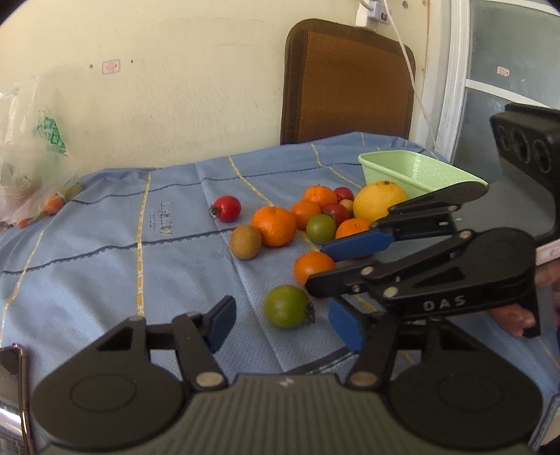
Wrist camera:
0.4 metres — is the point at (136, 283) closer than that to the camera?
yes

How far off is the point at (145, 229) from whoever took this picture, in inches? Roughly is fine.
Around 10 inches.

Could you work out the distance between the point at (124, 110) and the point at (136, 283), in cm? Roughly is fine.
Approximately 35 centimetres.

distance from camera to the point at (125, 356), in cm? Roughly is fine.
Looks like 6 centimetres.

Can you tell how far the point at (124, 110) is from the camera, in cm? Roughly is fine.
Roughly 35 centimetres from the viewpoint.

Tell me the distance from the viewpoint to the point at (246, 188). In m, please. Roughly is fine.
Maybe 0.36 metres.

